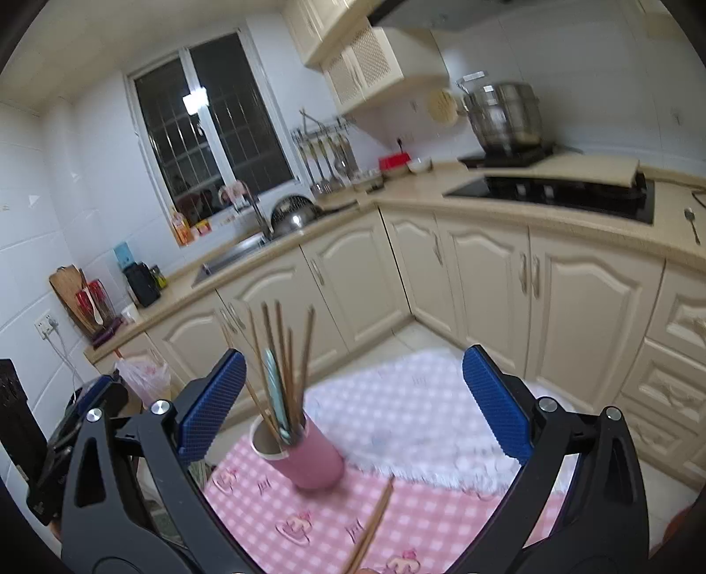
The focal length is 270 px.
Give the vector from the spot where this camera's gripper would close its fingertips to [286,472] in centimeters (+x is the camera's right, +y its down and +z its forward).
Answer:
(-8.2, 19.7, 11.9)

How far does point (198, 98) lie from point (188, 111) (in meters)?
0.115

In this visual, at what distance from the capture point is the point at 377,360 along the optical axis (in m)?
1.441

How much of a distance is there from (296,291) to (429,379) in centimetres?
93.6

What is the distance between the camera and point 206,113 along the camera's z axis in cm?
135.2

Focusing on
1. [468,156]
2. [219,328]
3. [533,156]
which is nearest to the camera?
[533,156]

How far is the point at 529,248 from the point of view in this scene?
64.5 cm

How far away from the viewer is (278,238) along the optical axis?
4.327 ft

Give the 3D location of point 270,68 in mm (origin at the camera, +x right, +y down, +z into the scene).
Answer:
(-564, -1339, 1363)

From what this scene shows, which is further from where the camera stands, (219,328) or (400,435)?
(219,328)

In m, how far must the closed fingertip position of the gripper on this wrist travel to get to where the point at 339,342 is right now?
1.337

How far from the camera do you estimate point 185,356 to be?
106.6cm

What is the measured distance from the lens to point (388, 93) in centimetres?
129.0

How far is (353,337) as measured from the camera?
1.452 meters

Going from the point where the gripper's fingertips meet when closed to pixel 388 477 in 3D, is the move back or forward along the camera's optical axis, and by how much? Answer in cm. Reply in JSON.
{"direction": "forward", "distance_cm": 13.9}

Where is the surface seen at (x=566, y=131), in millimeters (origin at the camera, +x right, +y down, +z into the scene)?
(860, -573, 747)

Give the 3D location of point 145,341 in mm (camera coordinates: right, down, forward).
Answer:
(-976, 321, 959)

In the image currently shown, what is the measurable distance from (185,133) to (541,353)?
216.7 cm

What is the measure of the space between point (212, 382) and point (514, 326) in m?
0.983

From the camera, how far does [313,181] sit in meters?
1.709

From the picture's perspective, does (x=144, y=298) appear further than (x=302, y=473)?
Yes

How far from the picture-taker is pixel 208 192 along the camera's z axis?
1.517 m

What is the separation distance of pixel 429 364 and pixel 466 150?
1299 mm

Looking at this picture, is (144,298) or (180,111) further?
(180,111)

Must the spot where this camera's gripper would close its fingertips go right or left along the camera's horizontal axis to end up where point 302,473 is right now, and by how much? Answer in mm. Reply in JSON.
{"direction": "left", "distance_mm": 63}

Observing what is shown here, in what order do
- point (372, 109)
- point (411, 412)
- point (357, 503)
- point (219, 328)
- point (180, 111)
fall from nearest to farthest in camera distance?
point (357, 503) < point (411, 412) < point (219, 328) < point (180, 111) < point (372, 109)

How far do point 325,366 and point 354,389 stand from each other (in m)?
1.045
